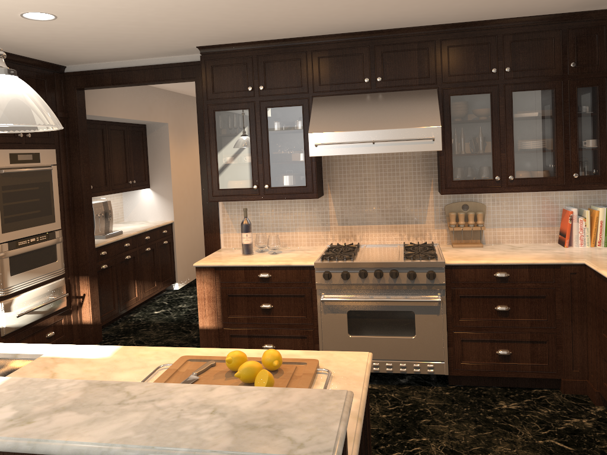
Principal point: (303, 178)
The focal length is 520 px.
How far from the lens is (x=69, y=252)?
4.73m

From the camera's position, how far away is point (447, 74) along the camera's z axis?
12.6 feet

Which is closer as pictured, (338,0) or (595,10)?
(338,0)

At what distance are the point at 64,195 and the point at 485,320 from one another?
12.0ft

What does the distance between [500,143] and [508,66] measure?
0.56m

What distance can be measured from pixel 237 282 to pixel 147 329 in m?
1.87

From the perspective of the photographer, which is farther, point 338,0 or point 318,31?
point 318,31

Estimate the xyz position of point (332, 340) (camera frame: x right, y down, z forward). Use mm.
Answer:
(213, 1178, 3796)

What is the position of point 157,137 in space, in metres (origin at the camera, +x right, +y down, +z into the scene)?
(-1.88, -0.53, 6.75)

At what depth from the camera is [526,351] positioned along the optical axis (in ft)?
11.7

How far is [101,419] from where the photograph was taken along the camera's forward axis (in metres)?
1.25

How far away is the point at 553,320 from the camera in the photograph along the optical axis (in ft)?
11.5

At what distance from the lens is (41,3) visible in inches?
113

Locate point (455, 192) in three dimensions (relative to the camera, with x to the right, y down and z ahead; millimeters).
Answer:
(1130, 110, 3889)

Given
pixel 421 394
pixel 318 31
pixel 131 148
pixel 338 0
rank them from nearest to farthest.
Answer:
1. pixel 338 0
2. pixel 421 394
3. pixel 318 31
4. pixel 131 148

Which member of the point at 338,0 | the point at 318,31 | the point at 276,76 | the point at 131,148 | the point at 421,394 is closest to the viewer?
the point at 338,0

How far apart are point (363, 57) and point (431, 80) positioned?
54 cm

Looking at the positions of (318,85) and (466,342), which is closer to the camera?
(466,342)

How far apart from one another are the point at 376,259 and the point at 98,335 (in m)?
2.88

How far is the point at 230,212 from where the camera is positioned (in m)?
4.54

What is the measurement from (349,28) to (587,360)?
2.80m

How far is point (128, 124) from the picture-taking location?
6.35 metres

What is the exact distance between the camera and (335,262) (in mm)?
3703
